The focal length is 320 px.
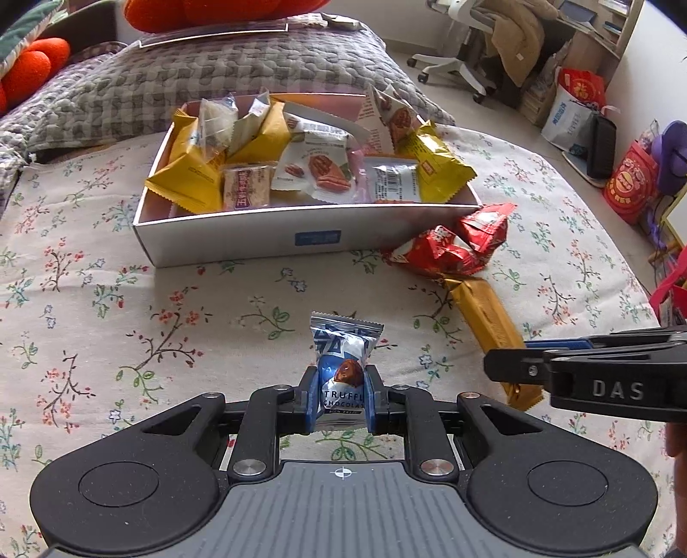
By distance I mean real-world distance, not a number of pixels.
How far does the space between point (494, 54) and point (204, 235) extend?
6.829 feet

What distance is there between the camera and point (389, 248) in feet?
0.818

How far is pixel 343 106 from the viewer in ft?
1.059

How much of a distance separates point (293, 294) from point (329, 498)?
17.5 cm

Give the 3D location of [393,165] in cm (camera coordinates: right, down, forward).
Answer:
(4.1, -11.0, 25.0)

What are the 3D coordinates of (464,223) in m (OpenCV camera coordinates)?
(0.088, -0.054, 0.219)

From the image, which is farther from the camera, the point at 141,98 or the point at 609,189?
the point at 609,189

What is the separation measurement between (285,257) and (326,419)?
0.138m

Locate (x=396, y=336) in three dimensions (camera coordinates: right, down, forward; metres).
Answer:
(0.034, 0.026, 0.211)

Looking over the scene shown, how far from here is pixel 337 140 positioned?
0.751 feet

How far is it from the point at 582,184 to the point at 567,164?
16.9 centimetres

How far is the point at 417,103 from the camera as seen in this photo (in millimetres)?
364

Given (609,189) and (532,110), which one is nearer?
(609,189)

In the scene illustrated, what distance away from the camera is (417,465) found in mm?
61

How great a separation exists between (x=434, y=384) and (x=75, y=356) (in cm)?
25.0

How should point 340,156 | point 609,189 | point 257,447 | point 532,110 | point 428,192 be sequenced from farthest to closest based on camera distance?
point 532,110 > point 609,189 > point 428,192 > point 340,156 > point 257,447

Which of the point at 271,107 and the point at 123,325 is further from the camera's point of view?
the point at 271,107

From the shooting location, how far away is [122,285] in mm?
200

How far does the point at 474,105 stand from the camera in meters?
1.386

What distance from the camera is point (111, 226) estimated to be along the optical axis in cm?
22.6

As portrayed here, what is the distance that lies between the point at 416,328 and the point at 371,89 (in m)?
0.216

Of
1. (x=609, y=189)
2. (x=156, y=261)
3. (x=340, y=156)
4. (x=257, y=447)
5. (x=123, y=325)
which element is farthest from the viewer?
(x=609, y=189)

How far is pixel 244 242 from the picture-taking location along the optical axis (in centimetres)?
21.3
